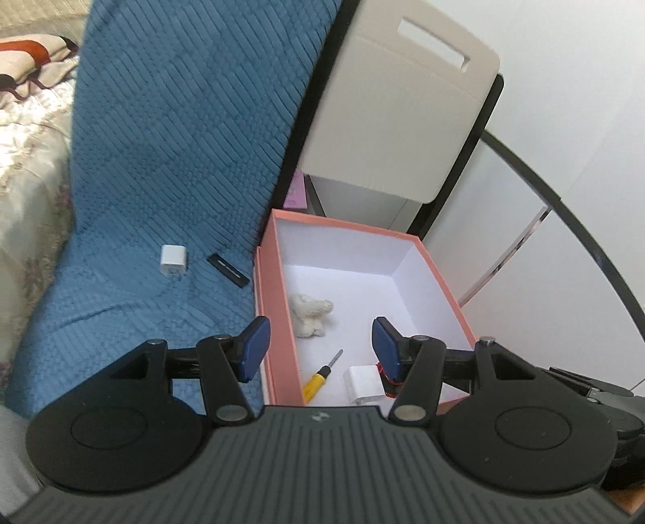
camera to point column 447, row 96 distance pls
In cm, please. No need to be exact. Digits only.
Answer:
44
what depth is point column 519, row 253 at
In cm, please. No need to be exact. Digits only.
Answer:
48
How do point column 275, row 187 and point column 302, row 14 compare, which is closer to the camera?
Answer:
point column 302, row 14
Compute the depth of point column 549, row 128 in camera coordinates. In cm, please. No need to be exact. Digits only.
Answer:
42
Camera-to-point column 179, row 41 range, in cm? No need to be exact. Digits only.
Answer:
30
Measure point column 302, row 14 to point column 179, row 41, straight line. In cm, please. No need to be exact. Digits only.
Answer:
17
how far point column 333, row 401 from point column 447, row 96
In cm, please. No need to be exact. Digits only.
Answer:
52
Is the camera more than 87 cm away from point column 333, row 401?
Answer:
no
